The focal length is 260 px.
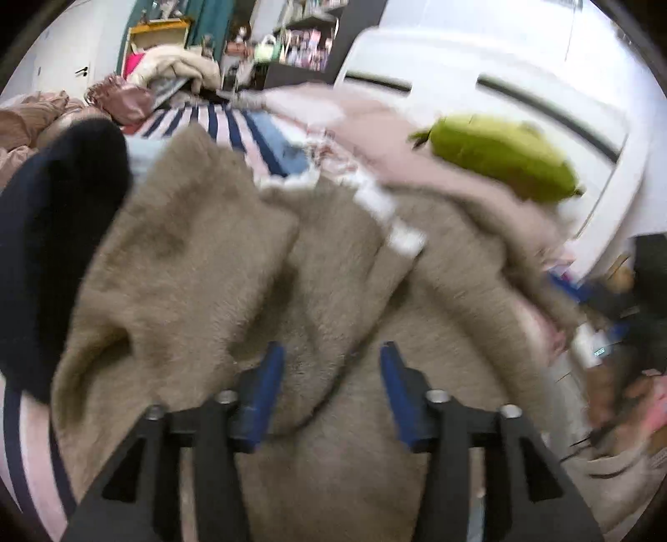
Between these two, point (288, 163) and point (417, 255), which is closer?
point (417, 255)

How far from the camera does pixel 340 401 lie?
0.144 m

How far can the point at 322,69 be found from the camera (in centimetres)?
109.7

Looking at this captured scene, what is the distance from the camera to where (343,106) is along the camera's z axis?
0.755m

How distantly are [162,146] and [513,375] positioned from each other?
38.9cm

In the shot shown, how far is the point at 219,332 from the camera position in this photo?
0.413 ft

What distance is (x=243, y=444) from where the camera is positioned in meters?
0.061

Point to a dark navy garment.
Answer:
(54, 234)

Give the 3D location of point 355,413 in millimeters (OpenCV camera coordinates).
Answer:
(14, 78, 137)

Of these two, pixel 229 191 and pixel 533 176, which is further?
pixel 533 176

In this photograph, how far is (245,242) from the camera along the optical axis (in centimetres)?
16.8

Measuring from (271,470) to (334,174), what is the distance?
1.565ft

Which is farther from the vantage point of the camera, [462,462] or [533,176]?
[533,176]

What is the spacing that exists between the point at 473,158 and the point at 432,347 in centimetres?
43.4

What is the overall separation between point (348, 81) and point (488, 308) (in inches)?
54.96

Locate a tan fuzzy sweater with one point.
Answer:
(234, 267)

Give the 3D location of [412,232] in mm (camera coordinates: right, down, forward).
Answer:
(87, -54, 263)

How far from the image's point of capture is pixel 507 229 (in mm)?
278

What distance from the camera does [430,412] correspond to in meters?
0.072
